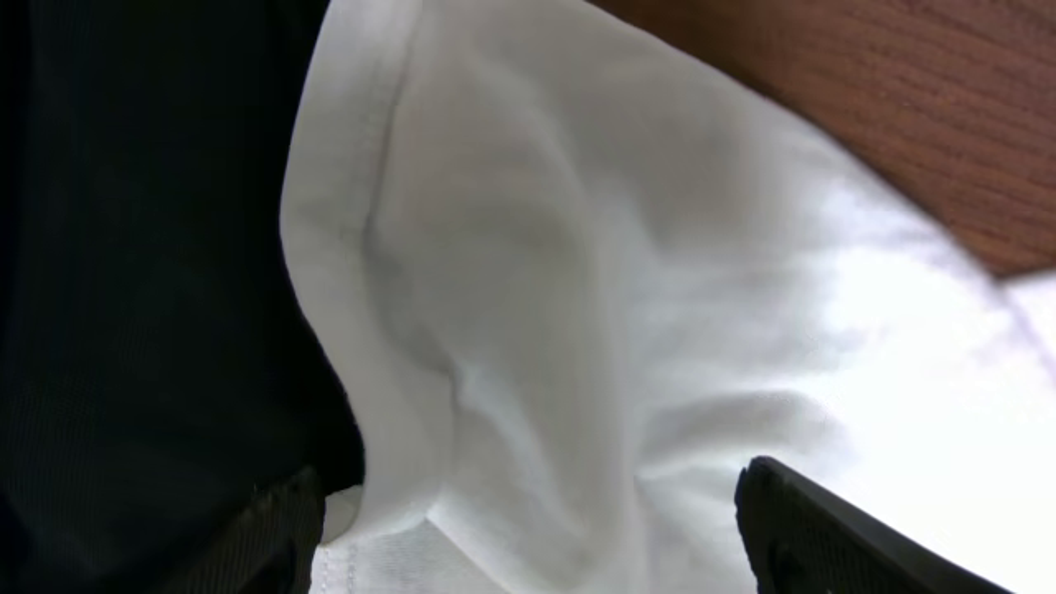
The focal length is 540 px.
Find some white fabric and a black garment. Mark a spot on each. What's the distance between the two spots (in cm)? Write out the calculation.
White fabric: at (629, 296), depth ≈ 14.6 cm
Black garment: at (174, 405), depth ≈ 13.4 cm
Offset in the image plane ≈ 12.0 cm
Depth offset = 14.6 − 13.4 = 1.2 cm
Straight-line distance = √(offset in the image plane² + depth offset²) = √(12.0² + 1.2²) = 12.1 cm
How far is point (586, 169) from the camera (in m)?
0.141
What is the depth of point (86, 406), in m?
0.131
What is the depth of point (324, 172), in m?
0.133
